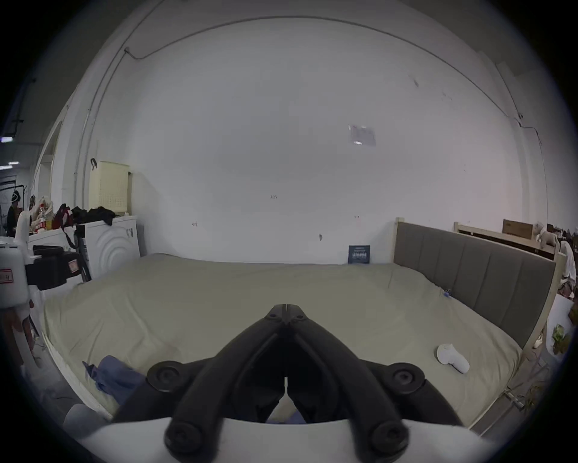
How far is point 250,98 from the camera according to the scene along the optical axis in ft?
3.487

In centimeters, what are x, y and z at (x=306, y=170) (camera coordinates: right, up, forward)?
(11.8, 43.2, 114.7)

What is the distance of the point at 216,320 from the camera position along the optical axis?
0.513 m

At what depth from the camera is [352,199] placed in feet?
3.829

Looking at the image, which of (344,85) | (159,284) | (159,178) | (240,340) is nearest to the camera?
(240,340)

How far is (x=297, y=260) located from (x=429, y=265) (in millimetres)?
871

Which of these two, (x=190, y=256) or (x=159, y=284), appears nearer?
(x=159, y=284)

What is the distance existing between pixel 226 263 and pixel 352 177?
1.085 m

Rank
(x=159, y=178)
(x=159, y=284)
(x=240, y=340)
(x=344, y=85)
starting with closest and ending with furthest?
(x=240, y=340), (x=159, y=284), (x=344, y=85), (x=159, y=178)

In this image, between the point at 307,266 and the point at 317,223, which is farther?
the point at 317,223

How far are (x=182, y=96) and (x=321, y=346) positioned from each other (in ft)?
6.243

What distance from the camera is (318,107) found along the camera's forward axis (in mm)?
1068

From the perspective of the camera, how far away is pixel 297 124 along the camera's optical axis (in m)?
1.096

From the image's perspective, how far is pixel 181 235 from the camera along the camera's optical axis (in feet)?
4.043

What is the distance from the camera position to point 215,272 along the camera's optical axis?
940 mm

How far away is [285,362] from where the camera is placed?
0.268 ft

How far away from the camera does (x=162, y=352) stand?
31.3 cm

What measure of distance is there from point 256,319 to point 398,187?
4.326ft

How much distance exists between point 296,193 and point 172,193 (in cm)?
102.8

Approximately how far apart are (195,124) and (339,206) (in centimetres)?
134.0

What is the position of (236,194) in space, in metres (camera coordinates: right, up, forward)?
(-0.382, 0.271, 1.179)

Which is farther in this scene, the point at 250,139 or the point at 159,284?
the point at 250,139

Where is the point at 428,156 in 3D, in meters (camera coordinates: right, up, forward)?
(1.231, 0.666, 1.087)
